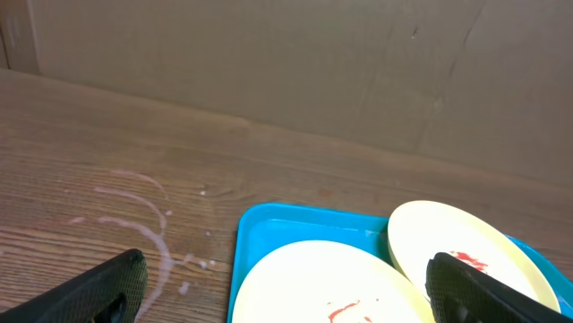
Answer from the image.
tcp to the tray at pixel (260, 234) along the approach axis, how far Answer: 7 inches.
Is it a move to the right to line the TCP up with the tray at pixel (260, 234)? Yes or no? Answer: No.
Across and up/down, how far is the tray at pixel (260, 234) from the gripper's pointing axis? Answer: 1 inch left; 6 inches down.
